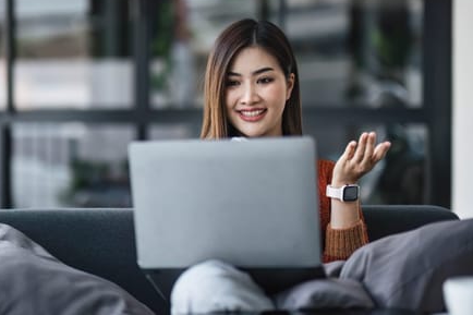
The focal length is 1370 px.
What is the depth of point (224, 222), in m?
2.297
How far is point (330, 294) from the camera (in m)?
2.313
